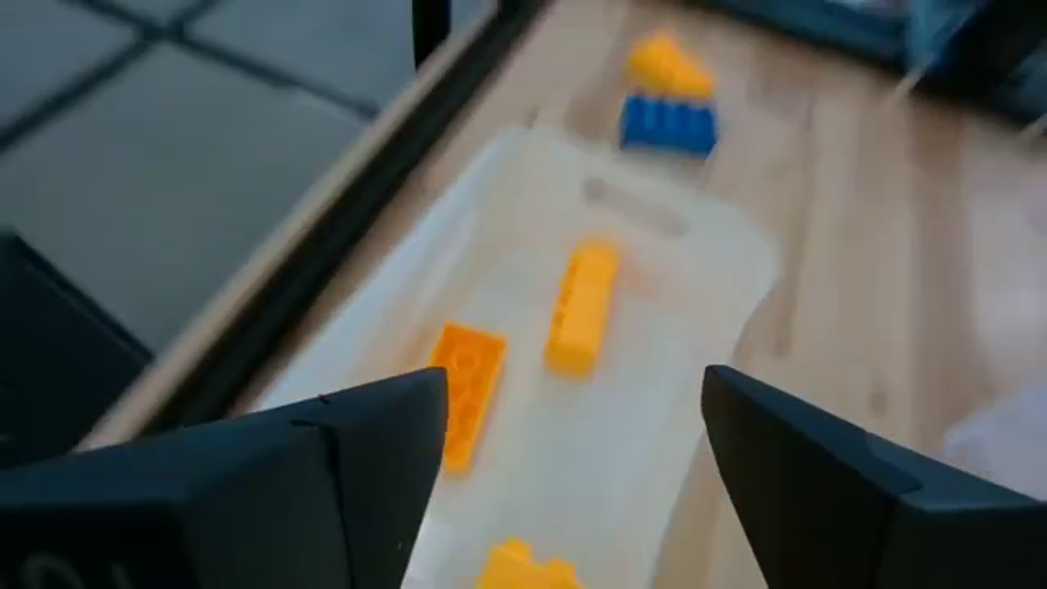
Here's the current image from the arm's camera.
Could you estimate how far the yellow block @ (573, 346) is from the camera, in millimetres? Depth: 254 mm.
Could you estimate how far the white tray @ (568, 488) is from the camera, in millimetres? Depth: 241 mm.
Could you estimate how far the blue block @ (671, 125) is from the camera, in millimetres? Depth: 367 mm.
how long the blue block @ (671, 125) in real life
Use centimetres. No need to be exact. Roughly 7 cm.
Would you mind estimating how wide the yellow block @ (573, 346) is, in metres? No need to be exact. Roughly 0.03 m.
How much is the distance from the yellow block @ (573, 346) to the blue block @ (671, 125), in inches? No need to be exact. I get 8 in.
